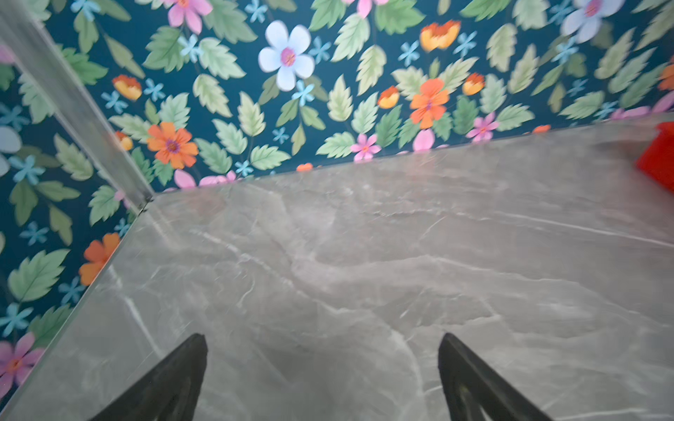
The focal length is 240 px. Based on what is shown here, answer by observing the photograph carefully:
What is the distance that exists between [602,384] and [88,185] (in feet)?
2.29

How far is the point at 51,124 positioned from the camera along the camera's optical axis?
1.204ft

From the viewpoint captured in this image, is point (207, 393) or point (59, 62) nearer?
point (207, 393)

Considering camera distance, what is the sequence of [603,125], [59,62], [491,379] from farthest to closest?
[603,125], [59,62], [491,379]

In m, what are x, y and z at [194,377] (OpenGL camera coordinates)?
(-0.046, -0.055, -0.084)

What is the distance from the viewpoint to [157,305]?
290mm

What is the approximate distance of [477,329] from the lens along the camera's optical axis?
0.23 m

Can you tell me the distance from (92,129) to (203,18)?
0.880 ft

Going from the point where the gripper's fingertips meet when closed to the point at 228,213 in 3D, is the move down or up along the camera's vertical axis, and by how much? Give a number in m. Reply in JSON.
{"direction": "up", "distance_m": 0.049}

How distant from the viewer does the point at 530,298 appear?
24.1 cm

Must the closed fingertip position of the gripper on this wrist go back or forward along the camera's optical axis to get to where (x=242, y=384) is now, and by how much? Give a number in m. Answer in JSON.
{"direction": "forward", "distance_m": 0.124}

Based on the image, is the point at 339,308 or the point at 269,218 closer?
the point at 339,308

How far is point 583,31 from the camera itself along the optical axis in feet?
1.31

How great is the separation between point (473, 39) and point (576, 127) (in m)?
0.28

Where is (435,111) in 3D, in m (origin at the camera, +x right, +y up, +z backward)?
(0.217, 0.185, -0.456)

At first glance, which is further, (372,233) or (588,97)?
(588,97)

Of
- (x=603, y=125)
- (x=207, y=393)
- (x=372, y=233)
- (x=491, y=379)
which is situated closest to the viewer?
(x=491, y=379)

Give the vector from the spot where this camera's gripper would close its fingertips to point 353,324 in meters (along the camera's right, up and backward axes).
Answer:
(0.031, -0.058, -0.150)

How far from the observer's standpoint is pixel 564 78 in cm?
44.1

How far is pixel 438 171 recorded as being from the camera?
1.351 ft

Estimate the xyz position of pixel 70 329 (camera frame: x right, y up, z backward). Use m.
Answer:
(-0.303, -0.131, -0.281)

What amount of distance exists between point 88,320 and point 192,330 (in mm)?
144

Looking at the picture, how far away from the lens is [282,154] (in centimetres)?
48.3

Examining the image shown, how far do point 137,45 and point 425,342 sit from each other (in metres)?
0.53

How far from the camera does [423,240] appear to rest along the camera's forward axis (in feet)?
1.02

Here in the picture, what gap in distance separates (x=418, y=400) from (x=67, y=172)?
568mm

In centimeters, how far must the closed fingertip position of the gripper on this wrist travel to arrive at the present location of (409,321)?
17.8
